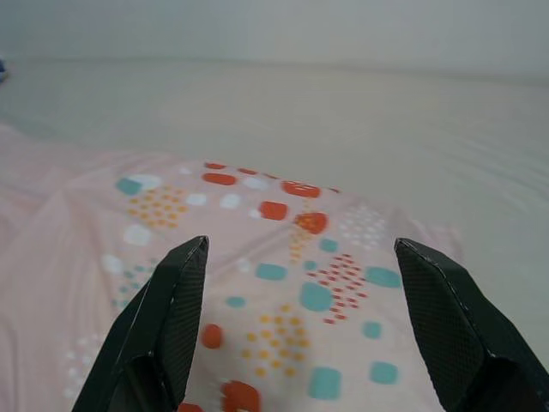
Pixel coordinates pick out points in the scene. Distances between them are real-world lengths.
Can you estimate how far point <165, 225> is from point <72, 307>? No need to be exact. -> ~10 cm
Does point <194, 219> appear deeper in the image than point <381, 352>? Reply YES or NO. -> YES
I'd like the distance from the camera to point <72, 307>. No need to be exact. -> ~30 cm
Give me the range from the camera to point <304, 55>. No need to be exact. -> ~84 cm
